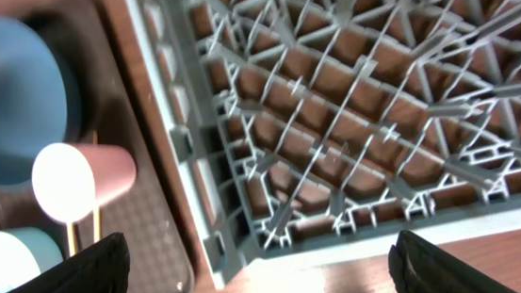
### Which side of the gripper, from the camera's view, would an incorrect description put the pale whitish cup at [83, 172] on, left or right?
right

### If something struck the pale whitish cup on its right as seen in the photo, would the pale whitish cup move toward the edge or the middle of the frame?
the edge

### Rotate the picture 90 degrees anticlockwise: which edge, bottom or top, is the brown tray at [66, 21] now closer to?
bottom

